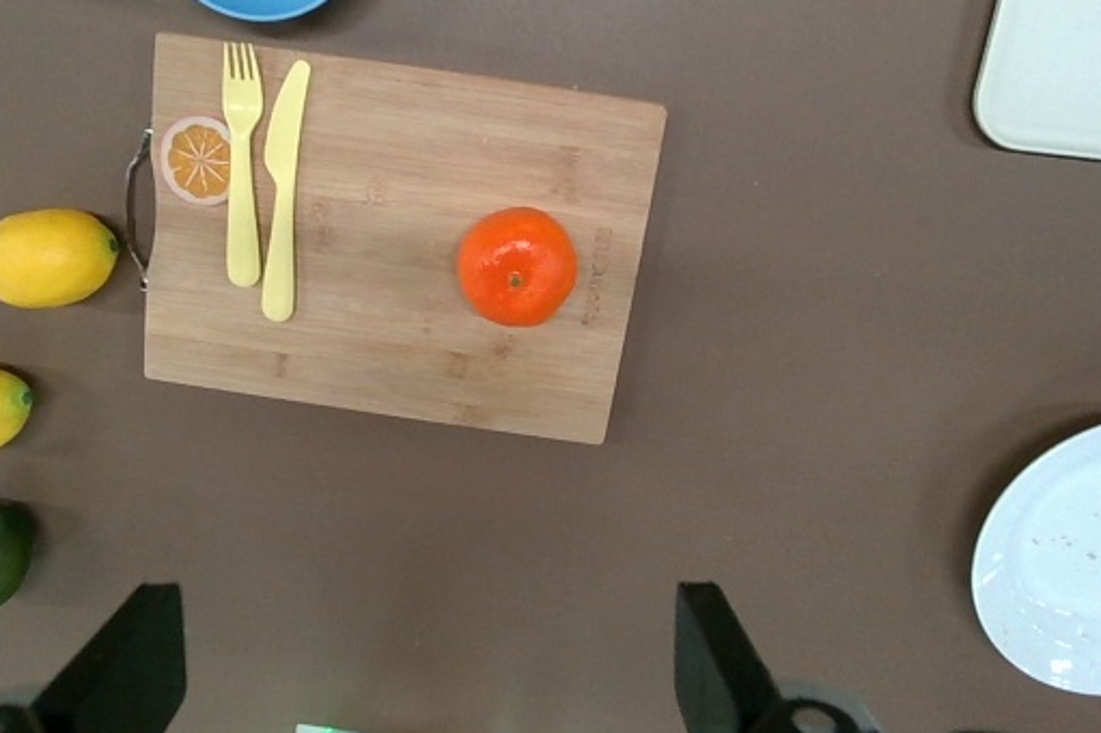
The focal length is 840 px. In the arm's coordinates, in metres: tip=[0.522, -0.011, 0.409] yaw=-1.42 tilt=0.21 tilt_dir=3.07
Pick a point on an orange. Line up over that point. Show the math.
Orange: pixel (518, 264)
Where the gripper would land: (497, 205)
Offset right in the image ≈ 0.013 m
Offset up in the image ≈ -0.027 m
Image right, in the arm's axes = (cos(yaw), sin(yaw)) = (cos(-1.42), sin(-1.42)) = (0.150, -0.989)
Image up, in the arm's axes = (-sin(yaw), cos(yaw)) = (0.989, 0.150)
Move = offset right × image right + offset up × image up = 0.013 × (0.150, -0.989) + (-0.027) × (0.989, 0.150) = (-0.025, -0.017) m
Goal = tip + move = (0.522, -0.011) + (-0.025, -0.017) = (0.497, -0.028) m
Length of the move = √((-0.025)² + (-0.017)²) = 0.030 m
Lined up already (within 0.02 m)? 0.030 ≥ 0.02, so no
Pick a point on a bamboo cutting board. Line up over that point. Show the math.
Bamboo cutting board: pixel (414, 151)
Where the gripper would land: (497, 205)
Offset right in the image ≈ -0.055 m
Offset up in the image ≈ 0.034 m
Image right, in the arm's axes = (cos(yaw), sin(yaw)) = (cos(-1.42), sin(-1.42)) = (0.150, -0.989)
Image up, in the arm's axes = (-sin(yaw), cos(yaw)) = (0.989, 0.150)
Move = offset right × image right + offset up × image up = -0.055 × (0.150, -0.989) + 0.034 × (0.989, 0.150) = (0.025, 0.059) m
Goal = tip + move = (0.522, -0.011) + (0.025, 0.059) = (0.547, 0.048) m
Length of the move = √(0.025² + 0.059²) = 0.064 m
Lined up already (within 0.02 m)? 0.064 ≥ 0.02, so no
